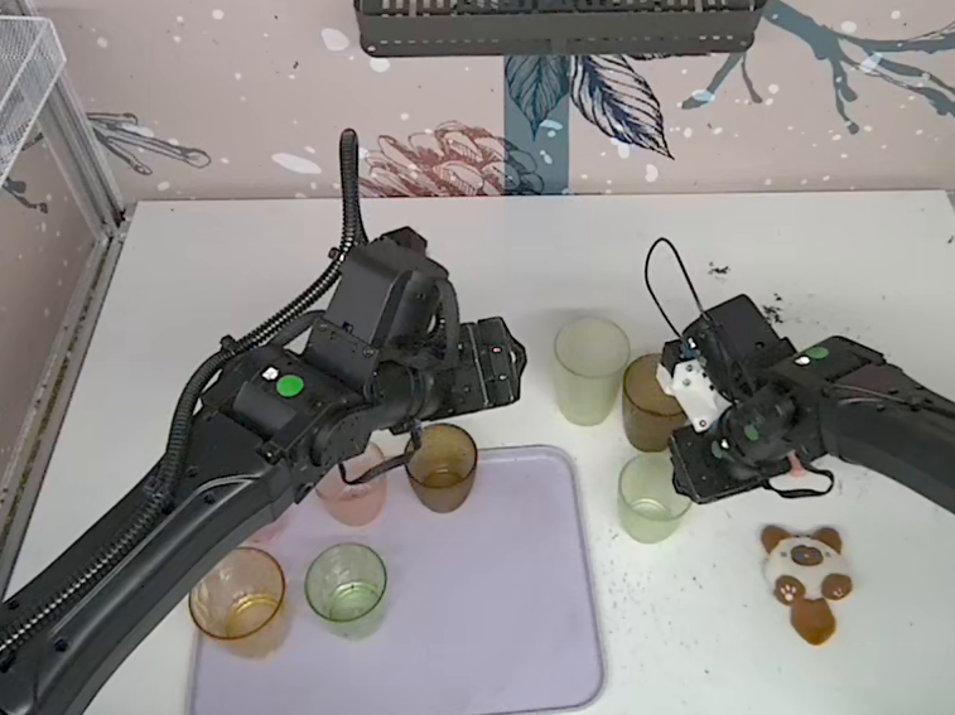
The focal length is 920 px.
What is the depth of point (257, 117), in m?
1.17
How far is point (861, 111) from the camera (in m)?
1.17
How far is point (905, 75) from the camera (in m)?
1.13
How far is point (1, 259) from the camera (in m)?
1.03
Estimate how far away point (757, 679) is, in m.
0.85
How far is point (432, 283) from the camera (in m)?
0.58
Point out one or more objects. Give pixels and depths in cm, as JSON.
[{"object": "yellow glass", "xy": [237, 598], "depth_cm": 87.7}, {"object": "small green glass", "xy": [345, 581], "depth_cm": 88.5}, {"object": "lilac plastic tray", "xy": [492, 604], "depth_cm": 88.6}, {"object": "brown white bear toy", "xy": [809, 571], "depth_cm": 87.6}]
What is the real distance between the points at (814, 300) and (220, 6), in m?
0.78
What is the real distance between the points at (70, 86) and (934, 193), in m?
1.12
